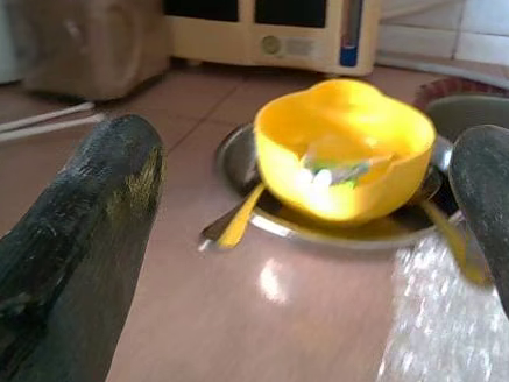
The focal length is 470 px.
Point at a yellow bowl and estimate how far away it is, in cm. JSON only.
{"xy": [340, 121], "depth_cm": 33.9}
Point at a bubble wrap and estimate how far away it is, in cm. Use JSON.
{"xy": [454, 354], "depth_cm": 17.7}
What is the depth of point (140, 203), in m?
0.09
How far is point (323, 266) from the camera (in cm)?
25.0
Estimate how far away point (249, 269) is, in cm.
25.1
